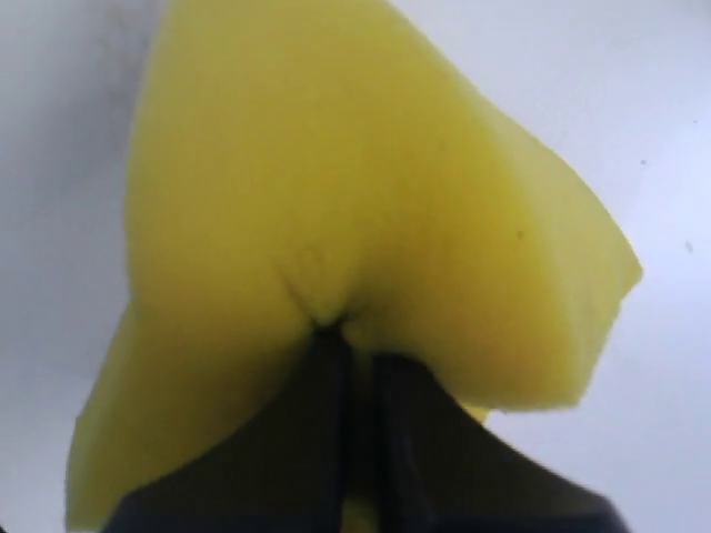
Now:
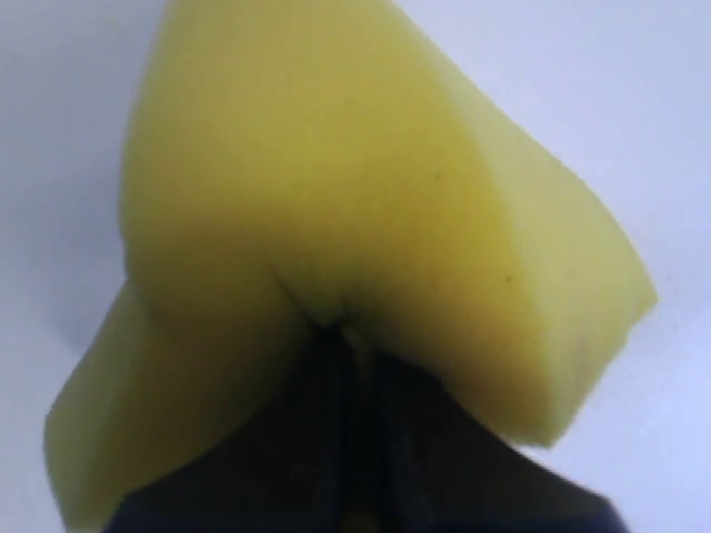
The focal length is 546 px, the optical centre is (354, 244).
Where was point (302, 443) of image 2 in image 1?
on the gripper
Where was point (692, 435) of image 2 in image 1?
out of view
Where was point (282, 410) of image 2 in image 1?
on the gripper
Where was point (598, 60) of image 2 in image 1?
out of view
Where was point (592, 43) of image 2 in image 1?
out of view
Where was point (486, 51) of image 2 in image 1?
out of view
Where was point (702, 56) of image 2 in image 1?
out of view
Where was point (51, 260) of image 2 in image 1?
out of view
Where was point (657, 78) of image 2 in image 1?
out of view
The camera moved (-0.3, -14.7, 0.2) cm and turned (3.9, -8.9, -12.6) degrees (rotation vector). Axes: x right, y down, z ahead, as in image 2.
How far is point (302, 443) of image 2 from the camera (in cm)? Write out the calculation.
Match in image 1: it moves with the camera, so can't triangulate
Estimated depth ≈ 7.1 cm
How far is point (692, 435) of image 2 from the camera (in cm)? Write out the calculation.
Match in image 1: out of view, so can't triangulate
Estimated depth ≈ 12.9 cm
